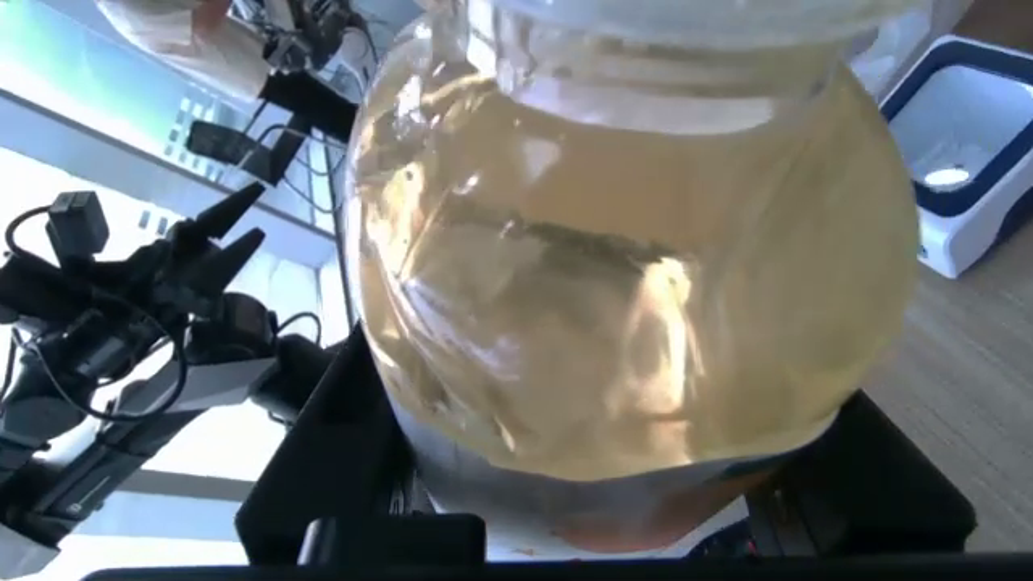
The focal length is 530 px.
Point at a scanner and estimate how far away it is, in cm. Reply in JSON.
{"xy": [961, 154], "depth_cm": 30.8}
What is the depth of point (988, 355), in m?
0.313
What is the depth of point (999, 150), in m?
0.295
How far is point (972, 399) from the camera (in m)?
0.311
